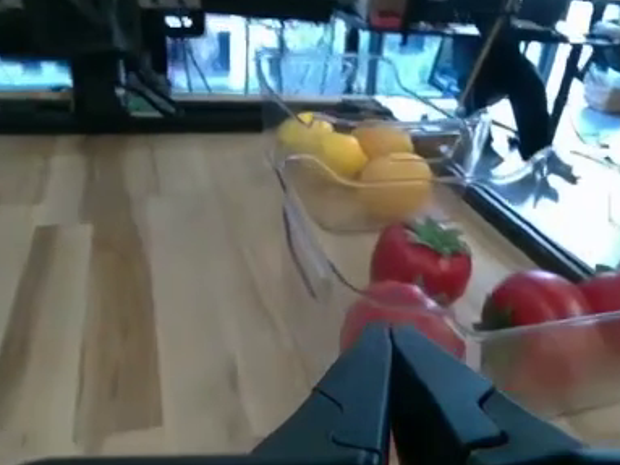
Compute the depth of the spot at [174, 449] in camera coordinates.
Around 266 millimetres.
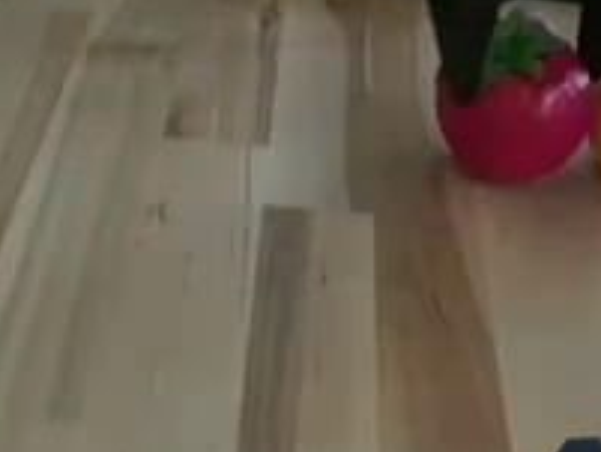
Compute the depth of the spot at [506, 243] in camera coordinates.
Around 398 millimetres.
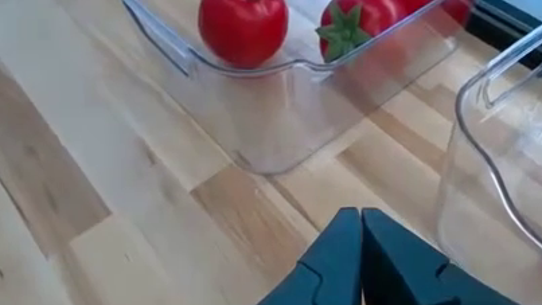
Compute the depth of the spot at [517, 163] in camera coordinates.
Around 290 millimetres.
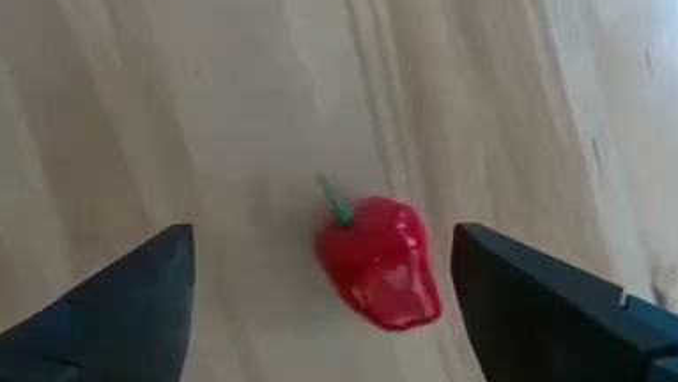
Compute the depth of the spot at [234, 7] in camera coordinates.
Around 146 millimetres.
